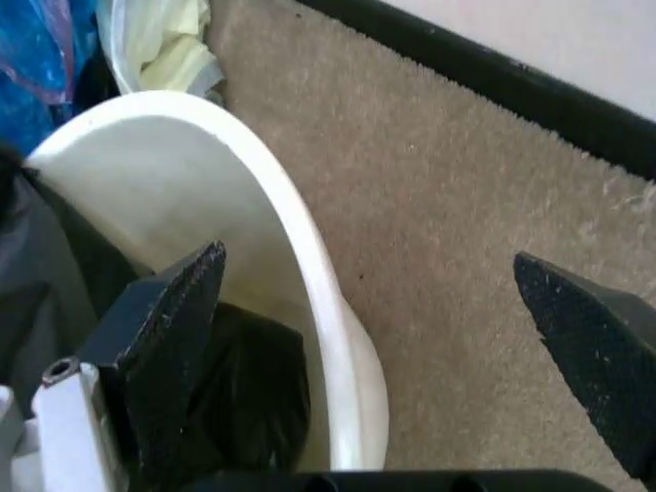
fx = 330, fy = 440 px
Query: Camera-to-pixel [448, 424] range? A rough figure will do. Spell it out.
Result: Thirteen inches.
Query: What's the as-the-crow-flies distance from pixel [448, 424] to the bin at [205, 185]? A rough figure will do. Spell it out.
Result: Eleven inches.
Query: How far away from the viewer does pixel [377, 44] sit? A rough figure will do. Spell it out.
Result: Eighteen inches.
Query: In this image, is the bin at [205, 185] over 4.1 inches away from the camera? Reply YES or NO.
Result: YES.
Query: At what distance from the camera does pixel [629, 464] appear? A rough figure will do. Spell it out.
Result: Three inches.
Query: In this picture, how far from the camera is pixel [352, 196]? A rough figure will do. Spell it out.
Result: Sixteen inches.
